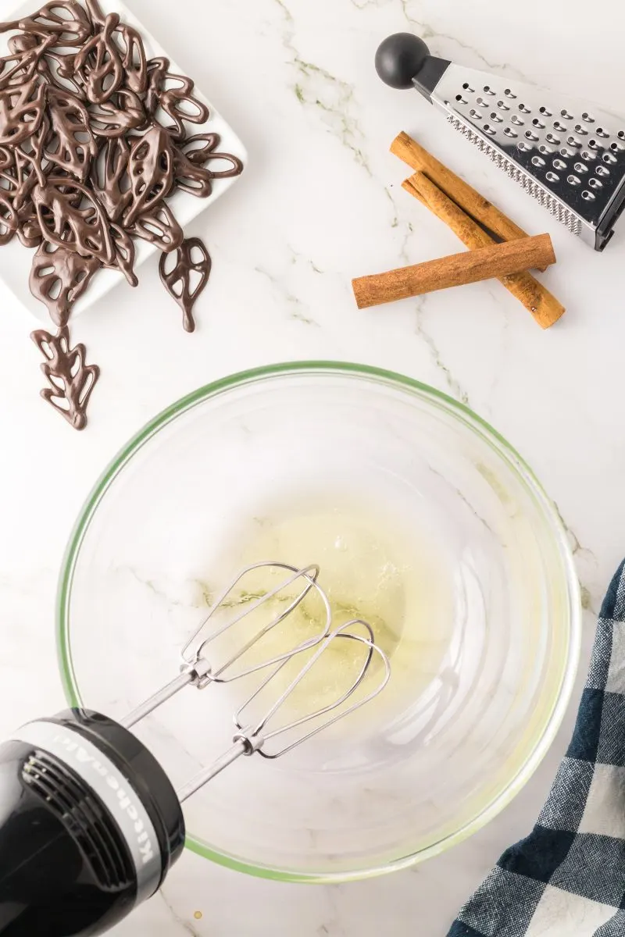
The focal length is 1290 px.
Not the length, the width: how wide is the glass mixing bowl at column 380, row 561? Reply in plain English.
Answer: Roughly 21.7 cm.
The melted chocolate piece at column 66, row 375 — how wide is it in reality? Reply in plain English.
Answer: Around 2.8 cm, I'd say.
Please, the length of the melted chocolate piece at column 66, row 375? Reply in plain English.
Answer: It measures roughly 4.6 cm.
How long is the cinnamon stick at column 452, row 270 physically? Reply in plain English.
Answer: Estimated 8.8 cm.
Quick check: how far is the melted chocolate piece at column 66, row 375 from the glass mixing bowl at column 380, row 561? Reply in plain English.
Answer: 16.3 cm
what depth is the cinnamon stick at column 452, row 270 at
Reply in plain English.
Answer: Somewhere near 56.5 cm.
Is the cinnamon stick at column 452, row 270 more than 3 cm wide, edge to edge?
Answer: nope
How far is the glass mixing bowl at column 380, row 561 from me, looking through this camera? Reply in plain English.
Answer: Estimated at 55.0 cm.
